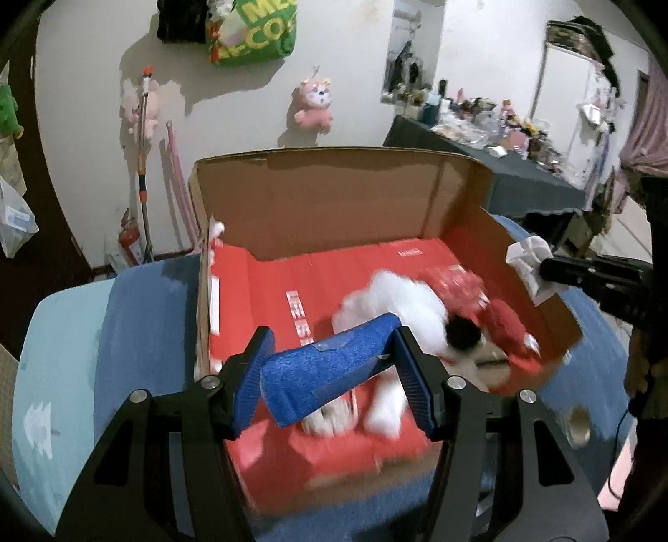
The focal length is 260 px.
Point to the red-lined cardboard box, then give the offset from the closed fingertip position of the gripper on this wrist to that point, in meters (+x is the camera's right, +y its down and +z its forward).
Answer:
[334,200], offset (0.003, -0.107, 0.144)

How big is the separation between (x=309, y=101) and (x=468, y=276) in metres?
0.944

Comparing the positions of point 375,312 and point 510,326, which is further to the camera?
point 510,326

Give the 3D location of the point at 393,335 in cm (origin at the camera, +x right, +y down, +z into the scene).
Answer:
(2.8, 3.1, 11.1)

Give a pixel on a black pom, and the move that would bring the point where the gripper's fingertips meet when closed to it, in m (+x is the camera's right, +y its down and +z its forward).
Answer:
(461, 333), offset (0.128, 0.032, 0.093)

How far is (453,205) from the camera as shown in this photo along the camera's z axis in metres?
0.333

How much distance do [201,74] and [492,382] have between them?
120.7 cm

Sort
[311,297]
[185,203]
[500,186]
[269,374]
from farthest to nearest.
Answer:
[185,203]
[500,186]
[311,297]
[269,374]

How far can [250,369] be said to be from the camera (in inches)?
3.28

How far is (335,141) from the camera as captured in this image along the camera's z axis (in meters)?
1.118

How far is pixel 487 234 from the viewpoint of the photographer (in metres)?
0.308

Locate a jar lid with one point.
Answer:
[578,421]

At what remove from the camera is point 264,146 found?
103.3cm

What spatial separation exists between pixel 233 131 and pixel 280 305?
98.2 centimetres

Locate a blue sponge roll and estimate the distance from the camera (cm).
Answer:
(326,370), 9.6 cm

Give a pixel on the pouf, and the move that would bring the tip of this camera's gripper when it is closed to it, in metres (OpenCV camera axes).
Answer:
[388,300], offset (0.043, -0.008, 0.061)

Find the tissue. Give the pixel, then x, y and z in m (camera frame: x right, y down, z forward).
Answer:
(528, 259), at (0.158, -0.006, 0.163)

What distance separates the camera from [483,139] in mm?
831

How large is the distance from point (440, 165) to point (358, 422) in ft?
0.962

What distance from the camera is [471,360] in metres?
0.212

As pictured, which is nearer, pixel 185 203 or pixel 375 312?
pixel 375 312

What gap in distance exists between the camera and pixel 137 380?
0.175 meters

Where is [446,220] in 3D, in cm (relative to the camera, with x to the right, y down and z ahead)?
(17.1, -6.7, 35.0)
